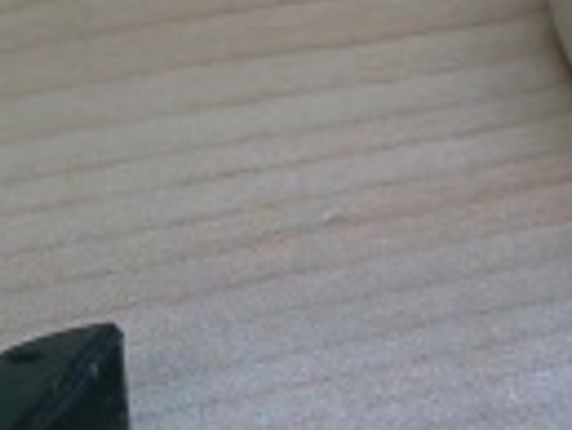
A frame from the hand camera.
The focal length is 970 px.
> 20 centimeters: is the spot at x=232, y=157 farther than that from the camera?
no
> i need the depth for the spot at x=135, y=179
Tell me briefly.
Estimated at 12.9 centimeters.
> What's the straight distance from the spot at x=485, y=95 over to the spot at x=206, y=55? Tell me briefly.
roughly 3.9 centimeters
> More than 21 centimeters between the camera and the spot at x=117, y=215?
no
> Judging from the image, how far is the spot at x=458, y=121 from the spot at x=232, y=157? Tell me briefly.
Just about 3.0 centimeters.
